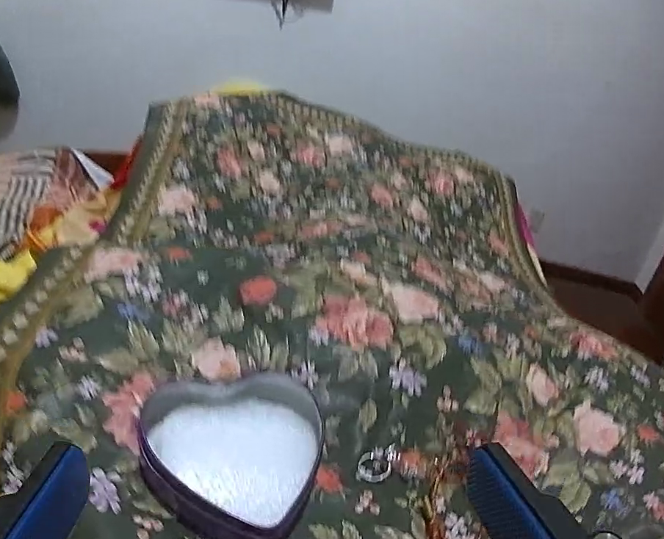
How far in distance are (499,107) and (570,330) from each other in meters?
1.384

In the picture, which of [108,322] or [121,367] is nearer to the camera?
[121,367]

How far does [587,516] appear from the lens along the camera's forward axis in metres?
0.231

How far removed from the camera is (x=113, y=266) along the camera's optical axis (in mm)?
342

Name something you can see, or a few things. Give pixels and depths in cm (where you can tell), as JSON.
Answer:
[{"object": "purple heart-shaped tin", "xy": [233, 461], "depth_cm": 20.8}, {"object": "floral bedspread", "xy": [349, 302], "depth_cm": 35.5}, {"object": "silver ring", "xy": [374, 465]}]

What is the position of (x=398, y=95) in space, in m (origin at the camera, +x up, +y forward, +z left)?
(0.623, 1.519, -0.247)

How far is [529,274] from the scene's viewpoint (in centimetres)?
79.7

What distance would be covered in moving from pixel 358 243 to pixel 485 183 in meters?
0.506

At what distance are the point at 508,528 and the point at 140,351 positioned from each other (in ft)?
0.861

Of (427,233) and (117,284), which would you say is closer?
(117,284)

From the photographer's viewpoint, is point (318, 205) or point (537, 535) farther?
point (318, 205)

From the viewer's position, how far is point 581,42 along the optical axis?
4.674ft

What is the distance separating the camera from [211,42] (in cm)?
134.7

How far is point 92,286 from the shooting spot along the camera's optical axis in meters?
0.315

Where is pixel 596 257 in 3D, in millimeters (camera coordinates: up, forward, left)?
(94, 1980, -1321)

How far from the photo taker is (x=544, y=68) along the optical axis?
148.1cm

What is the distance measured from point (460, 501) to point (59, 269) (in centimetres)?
37.2

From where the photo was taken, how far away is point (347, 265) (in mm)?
404
